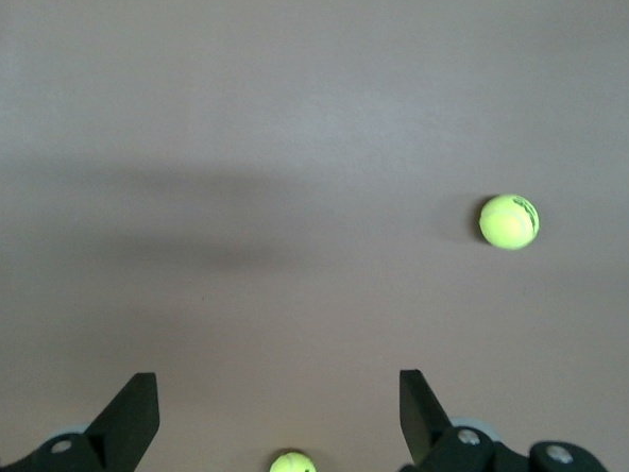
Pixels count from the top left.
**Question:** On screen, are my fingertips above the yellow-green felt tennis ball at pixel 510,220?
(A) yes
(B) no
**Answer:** B

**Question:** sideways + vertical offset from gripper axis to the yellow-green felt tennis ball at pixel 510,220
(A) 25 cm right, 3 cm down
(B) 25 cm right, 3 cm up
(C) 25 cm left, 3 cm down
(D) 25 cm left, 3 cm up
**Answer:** B

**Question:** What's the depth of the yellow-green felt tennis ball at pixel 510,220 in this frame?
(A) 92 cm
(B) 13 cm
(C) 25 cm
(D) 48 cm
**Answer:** D

